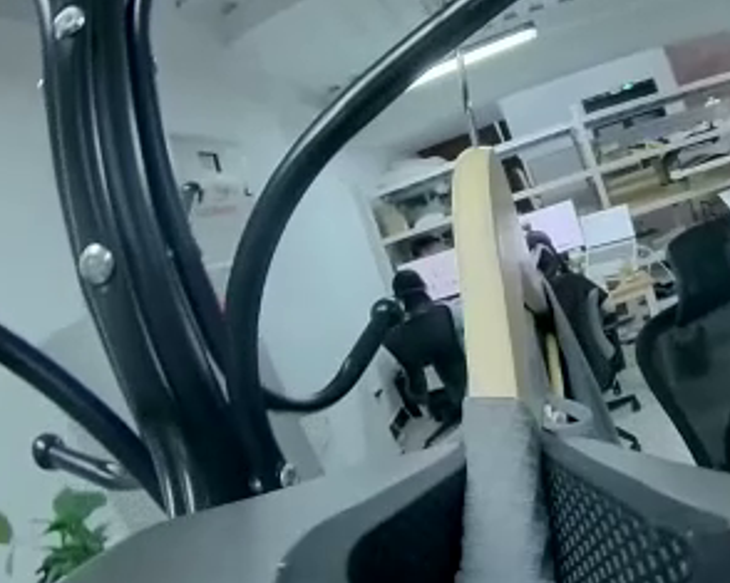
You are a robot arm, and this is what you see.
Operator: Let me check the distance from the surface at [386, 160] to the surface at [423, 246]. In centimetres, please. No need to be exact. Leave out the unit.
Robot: 130
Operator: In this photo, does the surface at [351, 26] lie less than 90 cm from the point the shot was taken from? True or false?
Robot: False
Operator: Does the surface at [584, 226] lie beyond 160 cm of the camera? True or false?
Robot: True
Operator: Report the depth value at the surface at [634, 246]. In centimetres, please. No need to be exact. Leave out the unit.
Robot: 182
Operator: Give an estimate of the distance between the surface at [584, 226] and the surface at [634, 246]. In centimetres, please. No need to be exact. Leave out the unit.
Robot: 38
